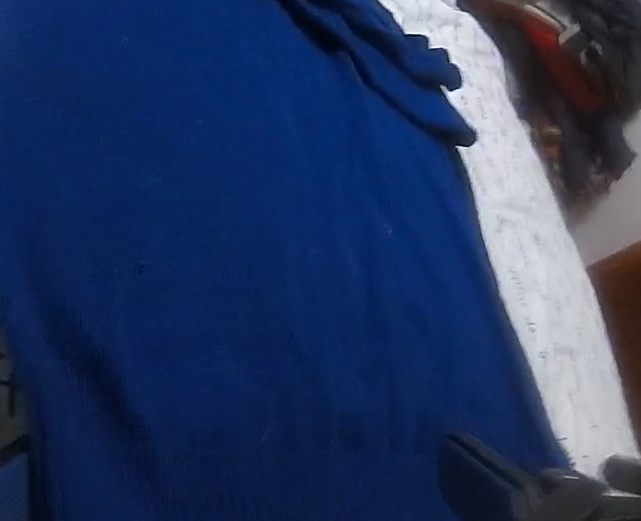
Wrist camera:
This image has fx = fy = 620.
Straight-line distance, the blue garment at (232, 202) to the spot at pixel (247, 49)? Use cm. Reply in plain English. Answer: Taking depth into account, the blue garment at (232, 202) and the spot at pixel (247, 49) are 11.3 centimetres apart.
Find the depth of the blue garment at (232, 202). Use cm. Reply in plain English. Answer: The estimated depth of the blue garment at (232, 202) from the camera is 23.9 centimetres.
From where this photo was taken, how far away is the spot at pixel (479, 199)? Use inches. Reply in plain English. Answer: Looking through the camera, the spot at pixel (479, 199) is about 22.0 inches away.
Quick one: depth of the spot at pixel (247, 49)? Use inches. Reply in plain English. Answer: The depth of the spot at pixel (247, 49) is 12.2 inches.
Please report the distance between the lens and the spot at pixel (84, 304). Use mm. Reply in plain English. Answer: Measured from the camera, the spot at pixel (84, 304) is 159 millimetres away.
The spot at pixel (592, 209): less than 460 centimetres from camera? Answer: Yes.
